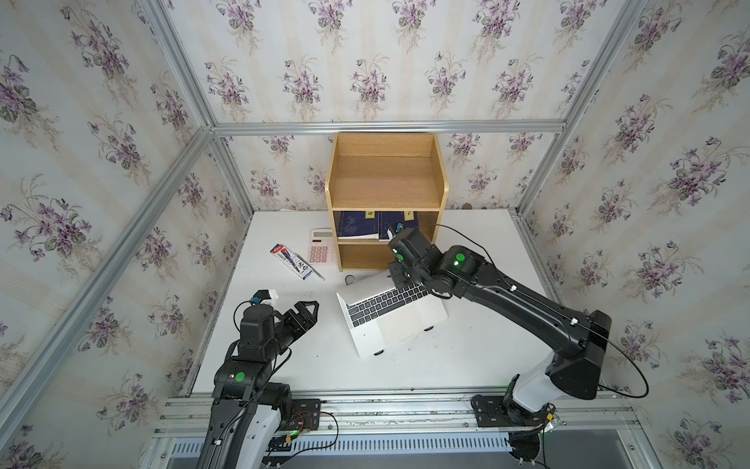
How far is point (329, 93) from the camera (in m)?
0.91
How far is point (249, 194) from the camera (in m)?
1.19
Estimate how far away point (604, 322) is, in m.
0.43
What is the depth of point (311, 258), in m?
1.05
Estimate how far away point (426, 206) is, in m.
0.80
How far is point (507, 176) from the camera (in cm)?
115.6
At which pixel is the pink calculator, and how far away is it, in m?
(322, 251), 1.067 m
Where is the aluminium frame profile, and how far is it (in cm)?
(211, 130), 94.1 cm
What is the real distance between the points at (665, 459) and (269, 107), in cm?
143.7
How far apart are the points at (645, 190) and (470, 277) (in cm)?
62.1
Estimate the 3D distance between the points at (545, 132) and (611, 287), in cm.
55.2
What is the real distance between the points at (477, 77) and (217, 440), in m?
1.08
